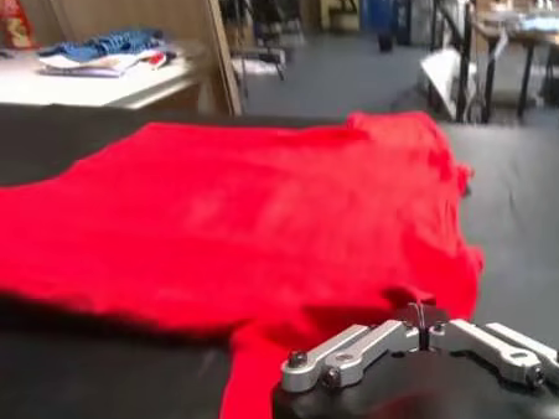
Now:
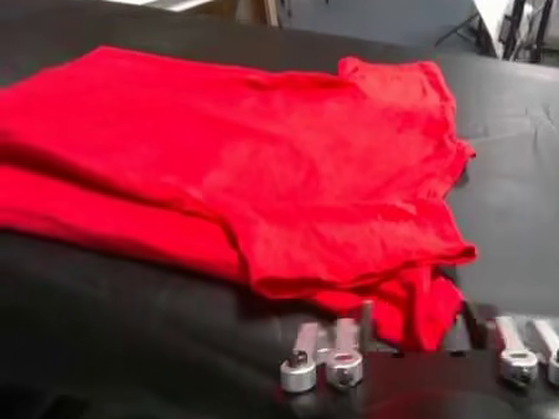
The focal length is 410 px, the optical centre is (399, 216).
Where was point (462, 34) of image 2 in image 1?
[415, 96]
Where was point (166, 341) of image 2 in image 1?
out of view
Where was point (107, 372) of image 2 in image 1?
out of view
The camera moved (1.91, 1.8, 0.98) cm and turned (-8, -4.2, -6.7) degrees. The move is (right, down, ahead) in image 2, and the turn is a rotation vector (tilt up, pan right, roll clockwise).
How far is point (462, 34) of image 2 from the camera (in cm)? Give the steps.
In image 1: (415, 96)
Lens distortion: small
With the camera's turn undone = (415, 96) rotated by (8, 4.2, 6.7) degrees = (465, 34)
Parallax in x = 465 - 462 = 3 px, too small to triangulate
Depth by eye ~ 355.5 cm
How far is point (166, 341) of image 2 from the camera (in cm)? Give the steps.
In image 1: out of view, so can't triangulate
Depth by eye ~ 24.0 cm
